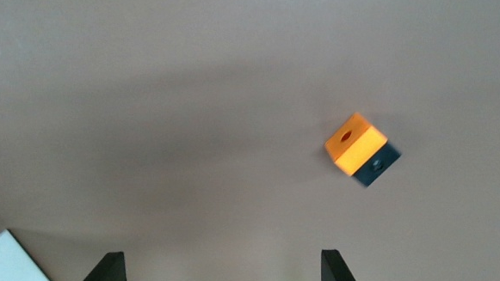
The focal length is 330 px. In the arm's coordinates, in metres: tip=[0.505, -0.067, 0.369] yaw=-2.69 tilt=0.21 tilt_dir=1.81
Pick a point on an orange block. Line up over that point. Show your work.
Orange block: at (357, 139)
Going straight down, the gripper lands at: (246, 98)
Gap right in the picture: about 0.154 m
Gap up in the picture: about -0.044 m
Picture right, in the arm's axes = (cos(yaw), sin(yaw)) = (cos(-2.69), sin(-2.69)) = (-0.900, -0.436)
Picture up, in the arm's axes = (-sin(yaw), cos(yaw)) = (0.436, -0.900)
Move = gap right * picture right + gap up * picture up = 0.154 * (-0.900, -0.436) + (-0.044) * (0.436, -0.900) = (-0.158, -0.028) m
New position = tip + move = (0.505, -0.067) + (-0.158, -0.028) = (0.347, -0.095) m
Length of the move = sqrt((-0.158)^2 + (-0.028)^2) = 0.160 m
Lined up to begin with (within 0.02 m)? 0.160 >= 0.02, so no
